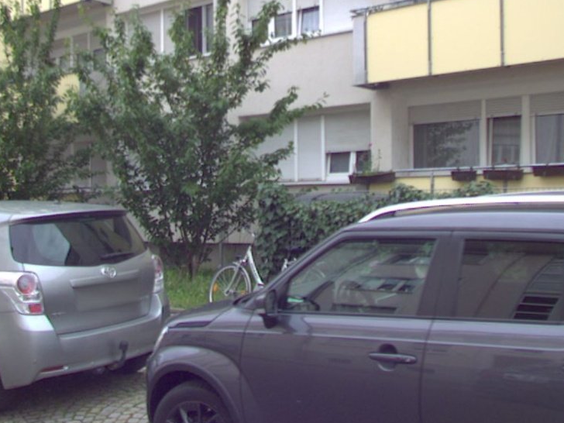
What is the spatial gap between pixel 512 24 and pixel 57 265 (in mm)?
8532

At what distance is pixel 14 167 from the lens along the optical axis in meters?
17.2

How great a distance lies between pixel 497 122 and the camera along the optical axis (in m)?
13.7

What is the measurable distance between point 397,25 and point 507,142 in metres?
2.76

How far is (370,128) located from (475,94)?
1898 millimetres

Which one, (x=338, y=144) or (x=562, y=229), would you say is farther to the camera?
(x=338, y=144)

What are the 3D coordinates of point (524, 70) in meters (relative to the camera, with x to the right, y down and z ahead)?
(3.76, -2.15, 12.54)

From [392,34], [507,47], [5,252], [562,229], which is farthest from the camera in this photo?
[392,34]

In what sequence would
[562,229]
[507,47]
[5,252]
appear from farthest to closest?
[507,47]
[5,252]
[562,229]

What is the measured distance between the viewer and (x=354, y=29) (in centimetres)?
1423

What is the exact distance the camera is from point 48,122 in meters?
15.9

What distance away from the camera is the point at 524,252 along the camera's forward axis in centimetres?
403

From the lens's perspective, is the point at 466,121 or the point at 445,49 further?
the point at 466,121

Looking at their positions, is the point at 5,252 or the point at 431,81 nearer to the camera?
the point at 5,252

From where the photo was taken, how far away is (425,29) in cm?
1260

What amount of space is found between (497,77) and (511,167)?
1502mm

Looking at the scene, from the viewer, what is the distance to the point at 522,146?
13.3 meters

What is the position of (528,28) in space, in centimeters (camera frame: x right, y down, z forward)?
(356, -261, 1165)

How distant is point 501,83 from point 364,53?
2317mm

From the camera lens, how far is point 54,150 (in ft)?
54.2

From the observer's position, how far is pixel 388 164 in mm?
13877

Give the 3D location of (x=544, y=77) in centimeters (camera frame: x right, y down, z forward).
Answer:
(419, -211, 1295)

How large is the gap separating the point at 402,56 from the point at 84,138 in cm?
978
